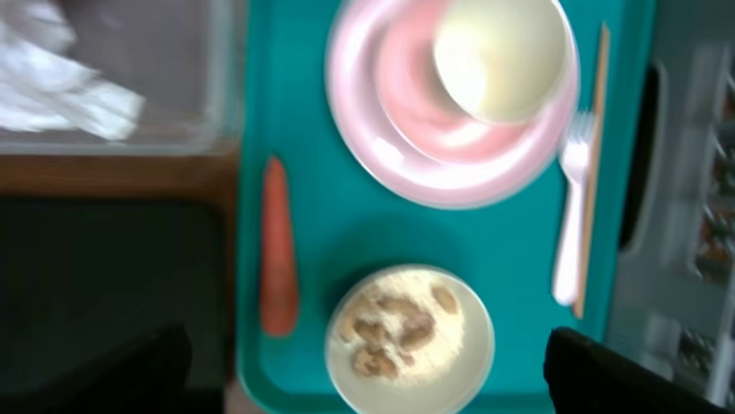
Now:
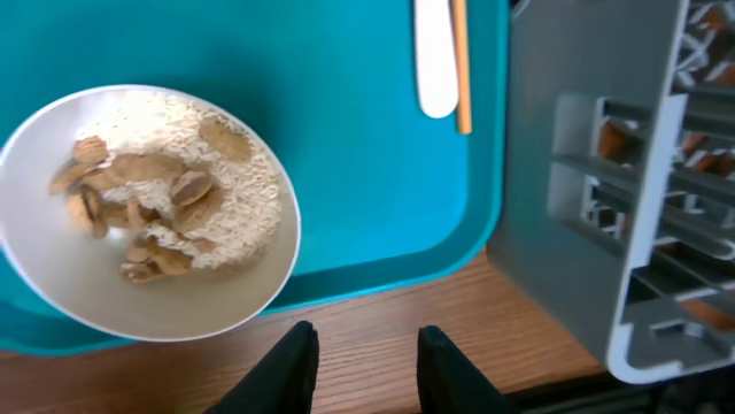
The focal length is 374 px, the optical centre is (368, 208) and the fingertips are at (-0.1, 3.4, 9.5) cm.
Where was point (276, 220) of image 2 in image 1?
[456, 354]
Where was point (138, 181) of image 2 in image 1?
[388, 313]
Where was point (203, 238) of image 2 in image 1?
[411, 357]
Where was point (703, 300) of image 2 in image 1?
out of view
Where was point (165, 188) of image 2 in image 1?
[401, 320]
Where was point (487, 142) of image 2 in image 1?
[591, 327]
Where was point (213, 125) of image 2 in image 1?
[441, 290]
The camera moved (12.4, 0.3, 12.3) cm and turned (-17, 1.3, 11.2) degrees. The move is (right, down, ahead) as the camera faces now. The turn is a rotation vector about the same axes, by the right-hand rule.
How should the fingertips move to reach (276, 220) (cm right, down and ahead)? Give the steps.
Match in image 1: (456, 354)
Lens distortion: small
With the camera's turn undone = (456, 354) rotated by (17, -1.3, -11.2) degrees = (457, 219)
Parallax in x = 457 − 276 = 181 px
Pixels from centre = 457 − 368 = 89 px
Depth = (focal length × move right − pixels from centre × move ahead) ÷ parallax = (374 × 12.4 − 89 × 12.3) ÷ 181 = (4637.6 − 1094.7) ÷ 181 = 3542.9 ÷ 181 = 19.6 cm
Right of the camera = (x − centre x) × depth ÷ focal length = (276 − 368) × 19.6 ÷ 374 = -4.8 cm
Down from the camera = (y − centre y) × depth ÷ focal length = (220 − 208) × 19.6 ÷ 374 = 0.6 cm
From the fingertips = (right, down, depth) − fingertips = (-4.8, 0.6, 19.6) − (-0.1, 3.4, 9.5) = (-4.7, -2.8, 10.1) cm
Would closing now pinch that exact spot? no
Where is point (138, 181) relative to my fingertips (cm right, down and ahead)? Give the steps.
Match in image 1: (388, 313)
Lens distortion: small
With the camera's turn undone = (388, 313) rotated by (17, -1.3, -11.2) degrees = (388, 195)
Parallax in x = 388 − 138 = 250 px
Pixels from centre = 388 − 368 = 20 px
Depth = (focal length × move right − pixels from centre × move ahead) ÷ parallax = (374 × 12.4 − 20 × 12.3) ÷ 250 = (4637.6 − 246) ÷ 250 = 4391.6 ÷ 250 = 17.6 cm
Right of the camera = (x − centre x) × depth ÷ focal length = (138 − 368) × 17.6 ÷ 374 = -10.8 cm
Down from the camera = (y − centre y) × depth ÷ focal length = (181 − 208) × 17.6 ÷ 374 = -1.3 cm
From the fingertips = (right, down, depth) − fingertips = (-10.8, -1.3, 17.6) − (-0.1, 3.4, 9.5) = (-10.7, -4.7, 8.1) cm
Would closing now pinch that exact spot? no
